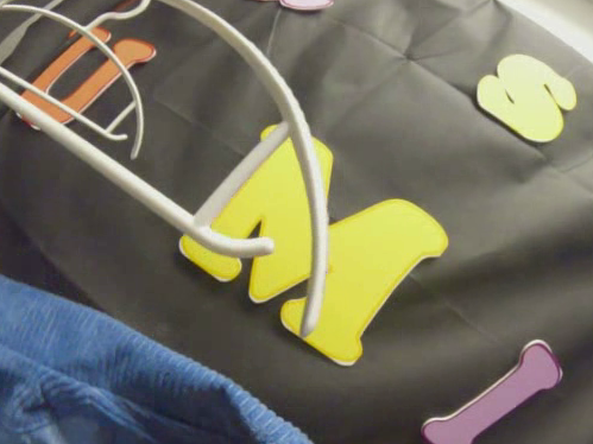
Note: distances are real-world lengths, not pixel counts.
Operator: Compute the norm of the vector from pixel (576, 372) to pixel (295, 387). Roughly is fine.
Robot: It comes to 22 inches.
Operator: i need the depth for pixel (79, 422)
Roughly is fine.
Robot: That's 5 inches.
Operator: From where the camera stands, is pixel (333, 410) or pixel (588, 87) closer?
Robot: Pixel (333, 410) is closer to the camera.
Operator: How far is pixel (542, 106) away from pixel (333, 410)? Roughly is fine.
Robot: approx 30 inches
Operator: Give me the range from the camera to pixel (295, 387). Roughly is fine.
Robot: Roughly 21 inches from the viewpoint.
